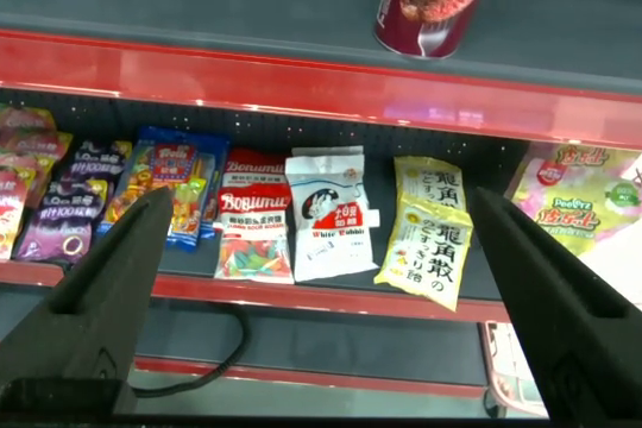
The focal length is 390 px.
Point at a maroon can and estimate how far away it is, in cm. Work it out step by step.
Location: (425, 24)
Endpoints: (375, 29), (465, 29)
Size in the image = 465 − 375 = 90 px
Physical size ≈ 6.2 cm
Depth = focal length × physical size / size in the image = 390 × 6.2 / 90 = 26.9 cm
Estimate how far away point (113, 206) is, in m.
0.65
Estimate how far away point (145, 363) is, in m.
0.94
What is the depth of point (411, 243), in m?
0.66
